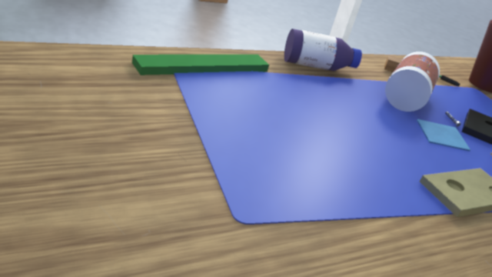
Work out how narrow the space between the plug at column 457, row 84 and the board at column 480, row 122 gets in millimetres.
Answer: 106
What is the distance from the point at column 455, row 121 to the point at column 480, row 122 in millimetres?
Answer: 39
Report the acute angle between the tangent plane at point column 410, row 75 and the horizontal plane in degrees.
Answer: 90
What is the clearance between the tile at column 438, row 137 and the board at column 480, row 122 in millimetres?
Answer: 8
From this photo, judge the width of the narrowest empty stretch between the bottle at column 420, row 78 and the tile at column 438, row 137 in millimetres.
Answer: 15
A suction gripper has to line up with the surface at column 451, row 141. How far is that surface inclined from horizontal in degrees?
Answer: 0
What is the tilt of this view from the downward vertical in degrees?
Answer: 59
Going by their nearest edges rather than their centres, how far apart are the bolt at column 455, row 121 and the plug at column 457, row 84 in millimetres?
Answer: 139
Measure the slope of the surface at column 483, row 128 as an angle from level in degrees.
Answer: 1
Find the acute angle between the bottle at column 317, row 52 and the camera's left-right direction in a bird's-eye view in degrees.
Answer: 4
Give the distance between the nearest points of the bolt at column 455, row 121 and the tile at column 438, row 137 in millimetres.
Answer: 8
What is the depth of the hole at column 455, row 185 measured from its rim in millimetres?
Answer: 5
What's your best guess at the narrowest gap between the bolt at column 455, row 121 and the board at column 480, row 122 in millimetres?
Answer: 4
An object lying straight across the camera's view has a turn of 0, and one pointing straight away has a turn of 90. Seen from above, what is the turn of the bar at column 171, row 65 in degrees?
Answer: 29
